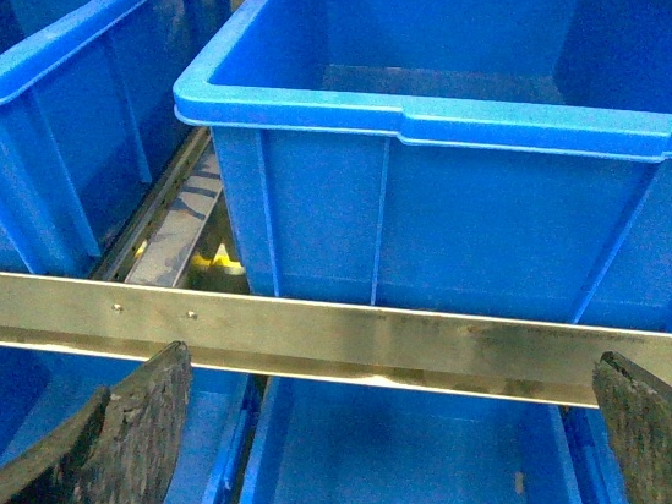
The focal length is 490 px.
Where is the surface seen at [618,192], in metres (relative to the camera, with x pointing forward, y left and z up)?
(0.247, -0.145, 0.030)

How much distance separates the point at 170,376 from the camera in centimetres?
9.2

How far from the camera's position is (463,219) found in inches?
10.87

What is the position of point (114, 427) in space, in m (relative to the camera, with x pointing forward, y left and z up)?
(0.075, 0.034, -0.027)

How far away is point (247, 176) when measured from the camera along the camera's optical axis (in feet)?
0.891

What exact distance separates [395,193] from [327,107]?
0.065 metres

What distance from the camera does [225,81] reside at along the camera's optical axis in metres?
0.282

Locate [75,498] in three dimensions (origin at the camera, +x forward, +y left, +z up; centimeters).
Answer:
(6.6, 3.5, -3.3)

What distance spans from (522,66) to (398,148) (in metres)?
0.493

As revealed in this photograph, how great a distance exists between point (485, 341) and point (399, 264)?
0.071 m

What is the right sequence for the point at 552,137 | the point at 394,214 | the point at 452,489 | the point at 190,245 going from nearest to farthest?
the point at 552,137
the point at 394,214
the point at 190,245
the point at 452,489

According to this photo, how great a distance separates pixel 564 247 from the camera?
11.12 inches

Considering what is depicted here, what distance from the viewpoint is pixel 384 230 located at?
0.955 ft

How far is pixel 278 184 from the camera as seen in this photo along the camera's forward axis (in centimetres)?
27.4

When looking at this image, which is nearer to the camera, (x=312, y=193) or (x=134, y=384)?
(x=134, y=384)

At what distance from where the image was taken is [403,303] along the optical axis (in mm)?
340

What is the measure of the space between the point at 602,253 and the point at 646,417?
221mm

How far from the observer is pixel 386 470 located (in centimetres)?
80.4

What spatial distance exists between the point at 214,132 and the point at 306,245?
9.2 centimetres

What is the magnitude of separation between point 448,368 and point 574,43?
463mm

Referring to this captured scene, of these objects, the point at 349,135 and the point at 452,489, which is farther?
the point at 452,489

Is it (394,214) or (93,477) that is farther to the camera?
(394,214)

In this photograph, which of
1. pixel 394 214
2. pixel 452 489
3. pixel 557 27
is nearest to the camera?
pixel 394 214
